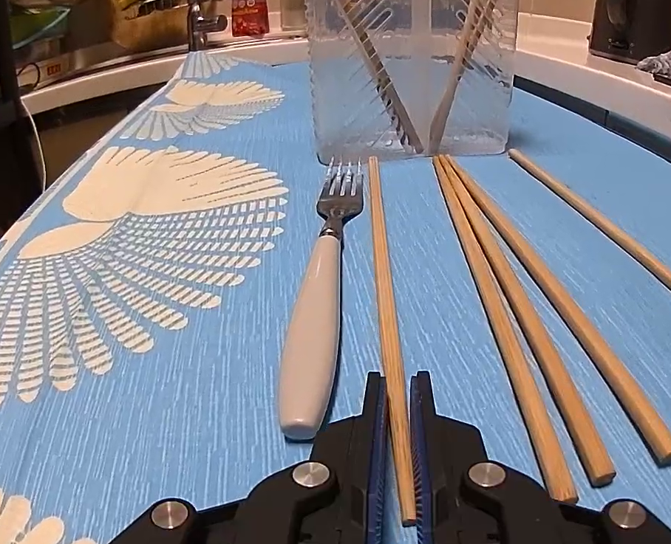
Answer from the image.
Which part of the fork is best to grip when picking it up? Its pale handle
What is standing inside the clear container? Thin sticks are standing in the clear container.
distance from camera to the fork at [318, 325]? 15.1 centimetres
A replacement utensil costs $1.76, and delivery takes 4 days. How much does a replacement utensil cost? A replacement utensil costs $1.76.
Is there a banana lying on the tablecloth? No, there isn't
